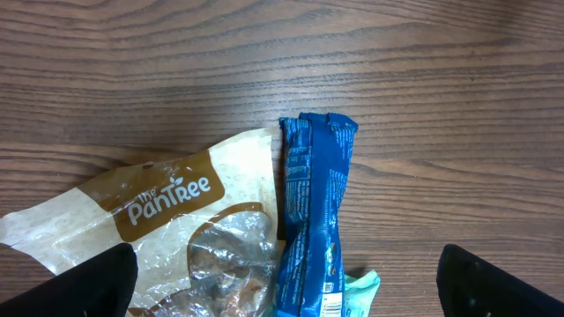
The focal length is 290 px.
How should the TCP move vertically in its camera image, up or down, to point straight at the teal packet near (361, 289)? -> Down.
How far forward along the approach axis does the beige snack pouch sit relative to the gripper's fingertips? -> 82mm.
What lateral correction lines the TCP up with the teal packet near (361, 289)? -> Right by 65mm.
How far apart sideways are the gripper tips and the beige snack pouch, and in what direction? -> Left by 62mm.
